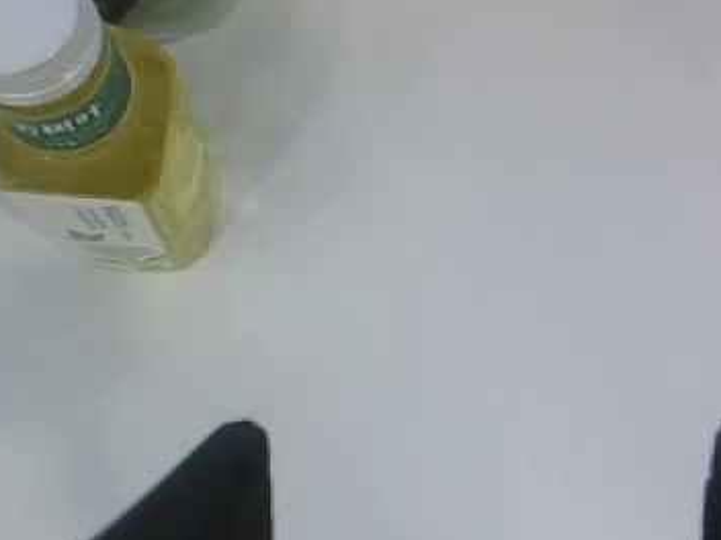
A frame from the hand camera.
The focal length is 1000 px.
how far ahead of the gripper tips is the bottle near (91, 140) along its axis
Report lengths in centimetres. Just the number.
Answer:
19.8
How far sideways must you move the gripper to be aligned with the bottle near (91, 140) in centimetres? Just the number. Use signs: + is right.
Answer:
-12.1
